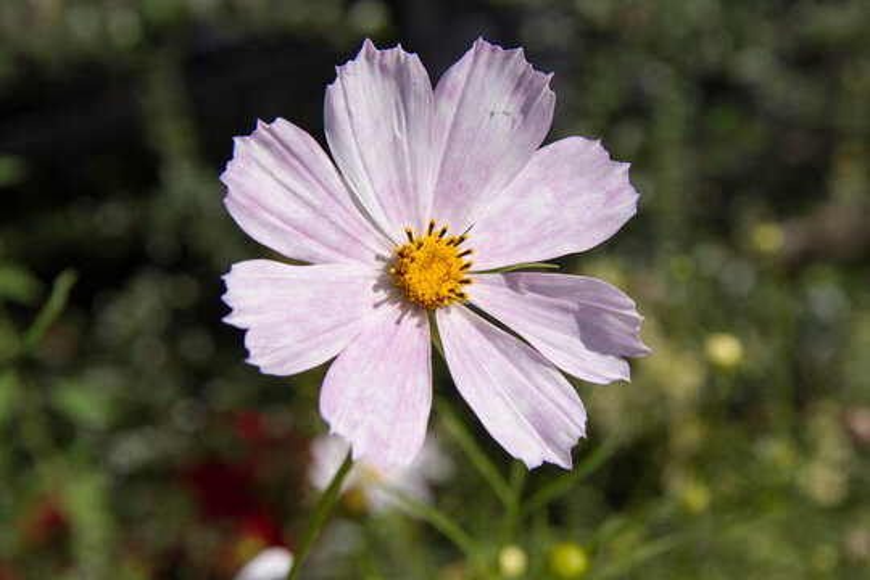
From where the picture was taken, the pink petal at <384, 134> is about 194 millimeters away.
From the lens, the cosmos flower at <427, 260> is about 200 millimeters away.
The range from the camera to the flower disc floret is 199 millimeters.
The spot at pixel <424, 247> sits 202 millimeters from the camera.
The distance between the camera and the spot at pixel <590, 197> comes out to 194 millimeters.
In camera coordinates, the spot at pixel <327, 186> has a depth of 192 millimeters.
